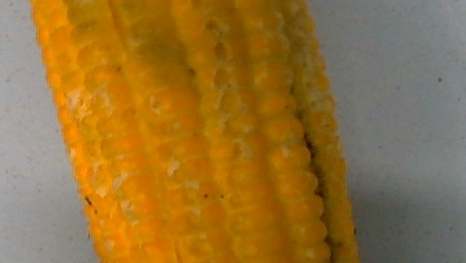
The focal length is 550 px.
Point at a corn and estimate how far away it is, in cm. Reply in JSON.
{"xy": [177, 39], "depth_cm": 8.0}
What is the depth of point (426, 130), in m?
0.12
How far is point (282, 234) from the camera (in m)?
0.08
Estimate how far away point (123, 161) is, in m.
0.08
